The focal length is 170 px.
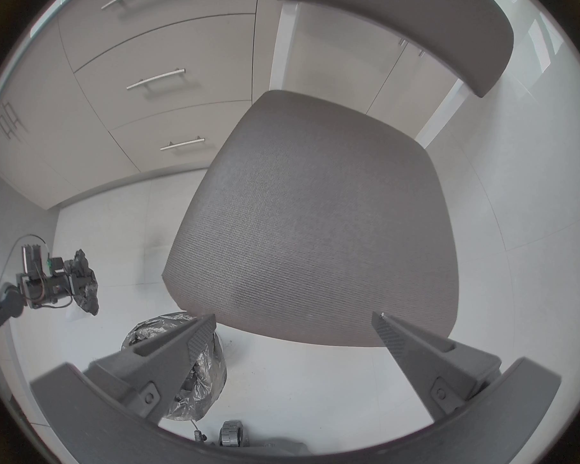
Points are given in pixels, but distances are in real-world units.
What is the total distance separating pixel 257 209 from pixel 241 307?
86 millimetres

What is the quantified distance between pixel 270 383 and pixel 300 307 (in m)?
0.565

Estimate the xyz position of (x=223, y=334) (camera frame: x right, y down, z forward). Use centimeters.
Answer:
(-22.5, 34.6, 47.8)

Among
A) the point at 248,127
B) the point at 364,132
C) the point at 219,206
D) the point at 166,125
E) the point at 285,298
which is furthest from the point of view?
the point at 166,125

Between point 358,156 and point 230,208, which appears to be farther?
point 358,156

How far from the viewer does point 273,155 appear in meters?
0.179

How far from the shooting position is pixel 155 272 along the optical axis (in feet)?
1.624

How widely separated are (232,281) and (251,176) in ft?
0.346

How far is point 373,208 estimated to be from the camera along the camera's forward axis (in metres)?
0.174

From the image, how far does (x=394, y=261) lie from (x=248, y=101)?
0.497 metres

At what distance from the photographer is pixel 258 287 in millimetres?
128

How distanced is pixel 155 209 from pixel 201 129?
0.390m

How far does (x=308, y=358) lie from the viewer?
495mm

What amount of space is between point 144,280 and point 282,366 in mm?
586

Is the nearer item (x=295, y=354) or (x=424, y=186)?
(x=424, y=186)

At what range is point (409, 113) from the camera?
456 millimetres

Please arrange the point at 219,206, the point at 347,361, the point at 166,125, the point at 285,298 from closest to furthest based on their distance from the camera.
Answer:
the point at 285,298 → the point at 219,206 → the point at 166,125 → the point at 347,361

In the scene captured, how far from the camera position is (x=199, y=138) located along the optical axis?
439mm

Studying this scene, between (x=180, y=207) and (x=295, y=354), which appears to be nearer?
(x=295, y=354)

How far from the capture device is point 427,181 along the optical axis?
0.221 metres

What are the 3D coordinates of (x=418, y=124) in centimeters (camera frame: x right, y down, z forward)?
(53.6, -44.9, 50.3)

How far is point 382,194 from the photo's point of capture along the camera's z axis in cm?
18.4

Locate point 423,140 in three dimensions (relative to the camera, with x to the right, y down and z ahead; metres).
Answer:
(0.302, -0.206, 0.277)
